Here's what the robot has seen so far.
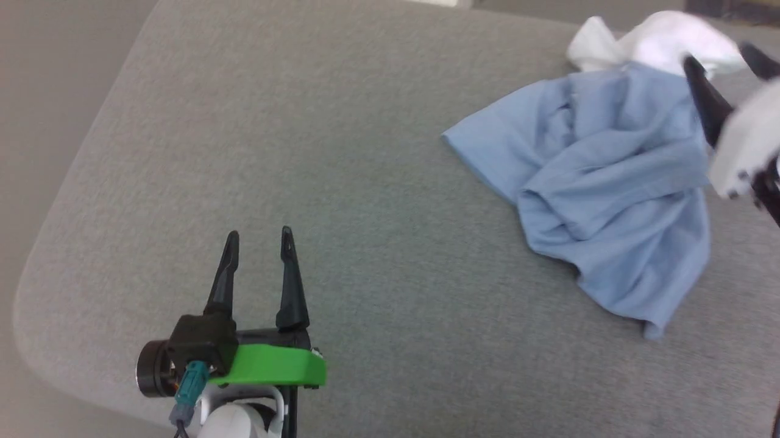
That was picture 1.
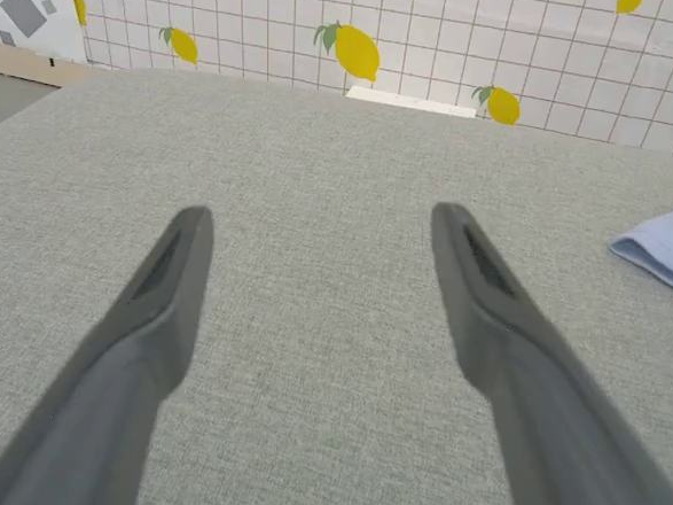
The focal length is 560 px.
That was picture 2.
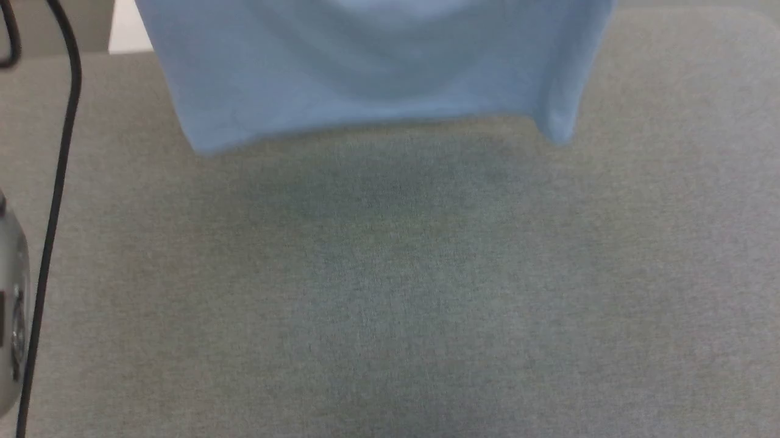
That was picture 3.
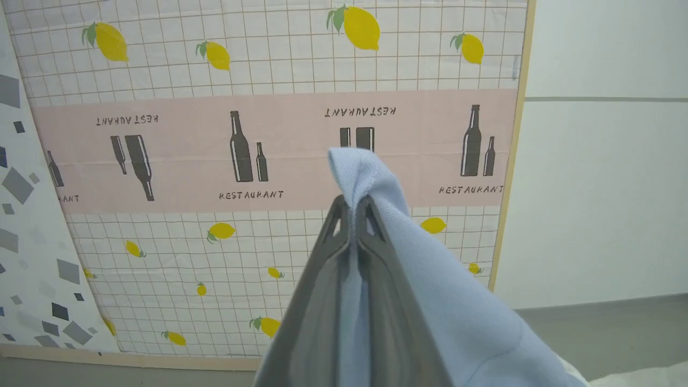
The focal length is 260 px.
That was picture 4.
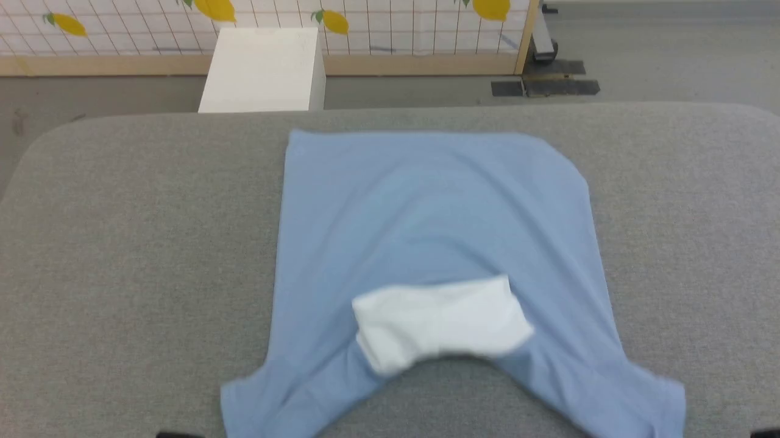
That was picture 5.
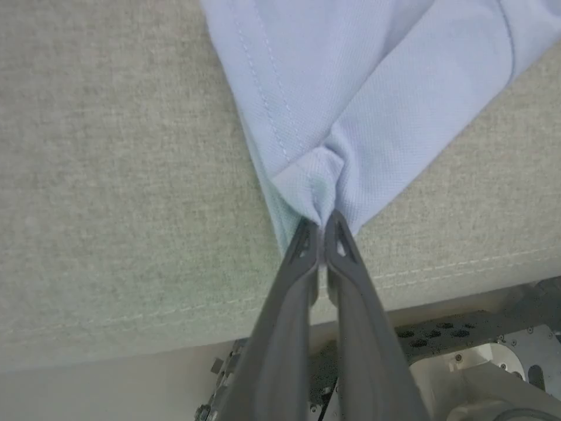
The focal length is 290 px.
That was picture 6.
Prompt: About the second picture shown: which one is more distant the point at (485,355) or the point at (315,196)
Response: The point at (315,196).

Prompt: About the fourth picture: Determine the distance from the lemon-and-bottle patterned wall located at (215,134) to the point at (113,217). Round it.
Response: About 0.40 meters.

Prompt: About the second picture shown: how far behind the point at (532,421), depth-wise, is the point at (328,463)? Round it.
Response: About 0.14 meters.

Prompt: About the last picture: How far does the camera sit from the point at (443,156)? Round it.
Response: About 0.12 meters.

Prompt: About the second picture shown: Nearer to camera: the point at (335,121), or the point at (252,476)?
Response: The point at (252,476).

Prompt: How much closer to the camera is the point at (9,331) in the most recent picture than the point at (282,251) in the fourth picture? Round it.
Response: 0.63 meters.

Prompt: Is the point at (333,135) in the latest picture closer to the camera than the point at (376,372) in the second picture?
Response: Yes.

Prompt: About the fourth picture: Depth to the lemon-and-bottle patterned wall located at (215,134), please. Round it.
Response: About 0.65 meters.

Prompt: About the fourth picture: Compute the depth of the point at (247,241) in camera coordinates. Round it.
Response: About 0.74 meters.

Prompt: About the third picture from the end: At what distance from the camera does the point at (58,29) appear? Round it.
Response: About 0.57 meters.

